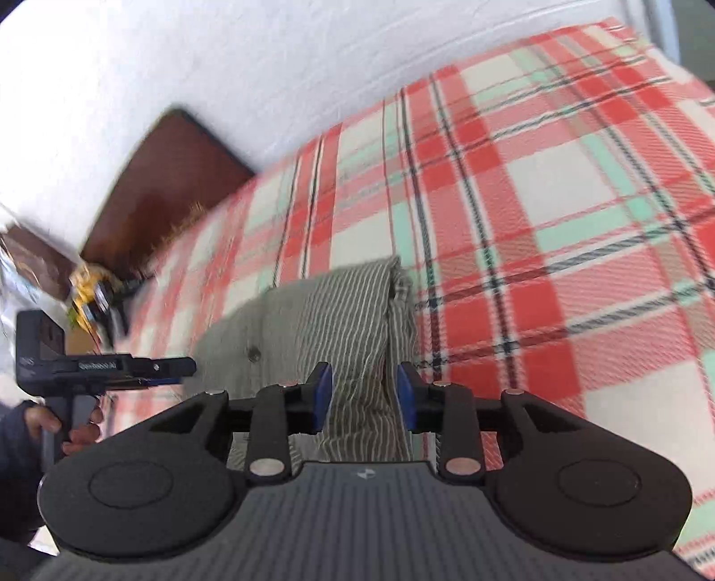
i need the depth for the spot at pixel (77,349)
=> 98.8 centimeters
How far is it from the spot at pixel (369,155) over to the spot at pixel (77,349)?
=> 134.7 centimeters
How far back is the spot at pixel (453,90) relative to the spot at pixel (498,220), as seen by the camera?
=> 10.8 centimeters
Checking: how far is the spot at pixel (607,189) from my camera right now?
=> 19.3 centimeters
